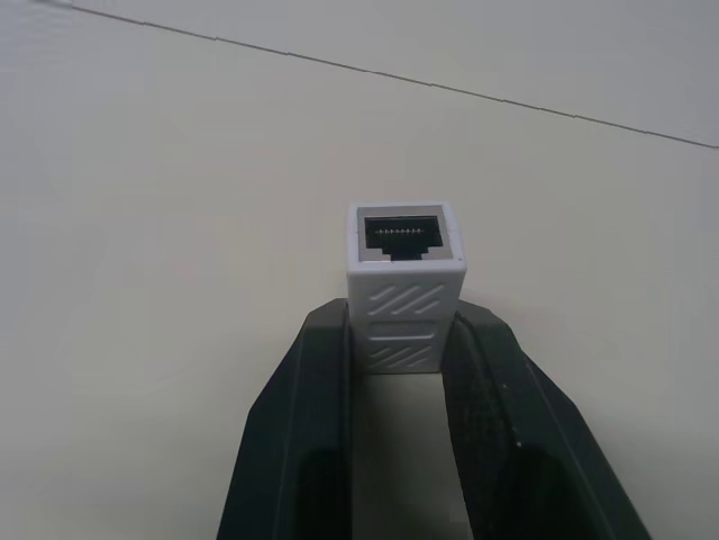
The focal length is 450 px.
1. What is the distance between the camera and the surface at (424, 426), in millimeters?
Close to 91 millimeters.
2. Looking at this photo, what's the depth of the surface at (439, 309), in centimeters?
Its depth is about 8.1 centimeters.
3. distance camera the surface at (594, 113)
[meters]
Close to 0.160 meters.
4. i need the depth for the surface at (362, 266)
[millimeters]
Somewhere near 75 millimeters.
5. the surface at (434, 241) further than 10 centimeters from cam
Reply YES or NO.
NO
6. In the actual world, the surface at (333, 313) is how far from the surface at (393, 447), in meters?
Estimated: 0.030 meters.
